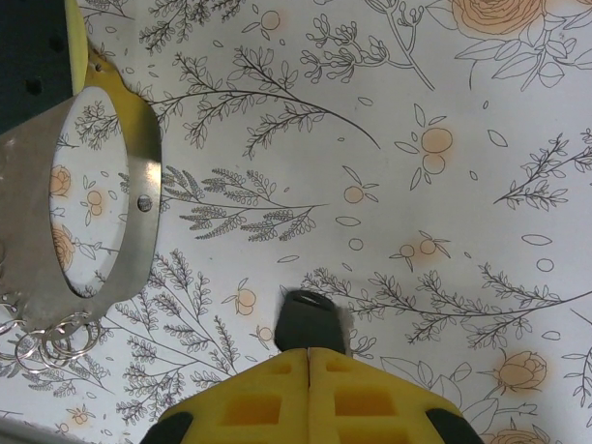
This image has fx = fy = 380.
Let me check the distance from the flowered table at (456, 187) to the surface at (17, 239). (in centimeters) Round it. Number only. 24
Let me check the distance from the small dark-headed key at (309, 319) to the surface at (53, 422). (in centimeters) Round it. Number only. 18
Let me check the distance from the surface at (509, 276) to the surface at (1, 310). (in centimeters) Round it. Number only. 28
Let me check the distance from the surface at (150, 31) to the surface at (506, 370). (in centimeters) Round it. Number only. 23
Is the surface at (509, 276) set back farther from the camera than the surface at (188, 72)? no
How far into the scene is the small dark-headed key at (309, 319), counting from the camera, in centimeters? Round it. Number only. 18
